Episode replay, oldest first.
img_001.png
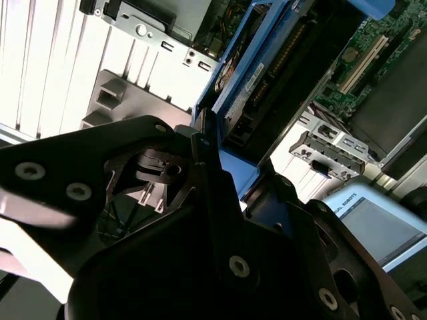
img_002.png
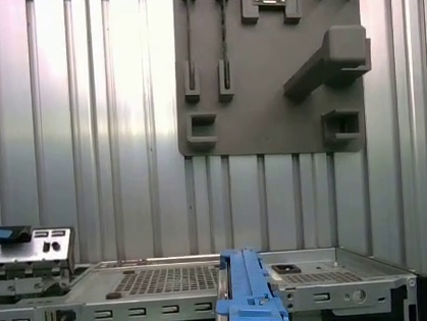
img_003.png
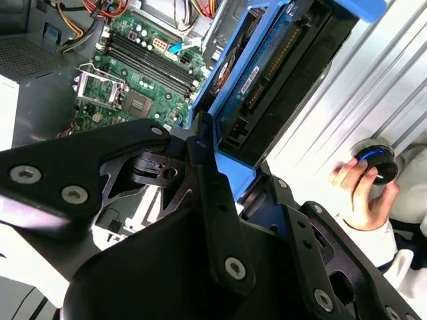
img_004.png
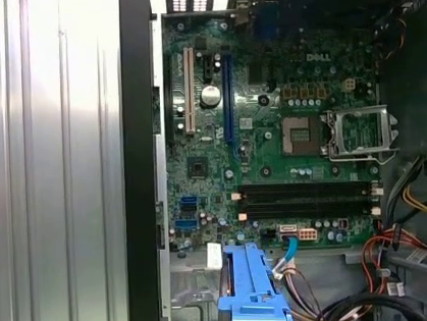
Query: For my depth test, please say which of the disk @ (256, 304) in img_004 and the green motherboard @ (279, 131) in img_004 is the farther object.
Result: The green motherboard
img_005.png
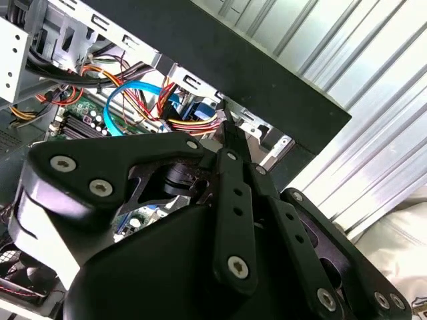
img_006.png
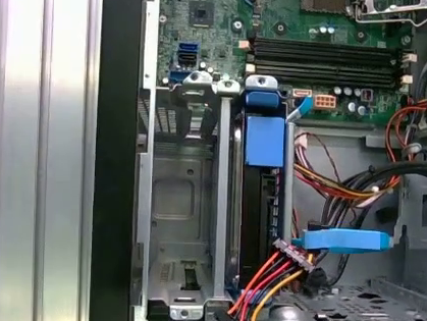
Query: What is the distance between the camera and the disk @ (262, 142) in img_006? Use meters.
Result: Approximately 0.218 m
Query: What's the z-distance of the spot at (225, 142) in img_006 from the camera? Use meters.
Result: Approximately 0.220 m
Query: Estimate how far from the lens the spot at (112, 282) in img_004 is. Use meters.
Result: Approximately 0.420 m
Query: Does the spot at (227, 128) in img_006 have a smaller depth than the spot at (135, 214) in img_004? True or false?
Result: True
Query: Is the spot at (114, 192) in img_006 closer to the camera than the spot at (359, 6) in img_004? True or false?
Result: True
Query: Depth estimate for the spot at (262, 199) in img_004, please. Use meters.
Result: Approximately 0.418 m
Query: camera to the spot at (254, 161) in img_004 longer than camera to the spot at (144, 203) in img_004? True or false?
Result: True
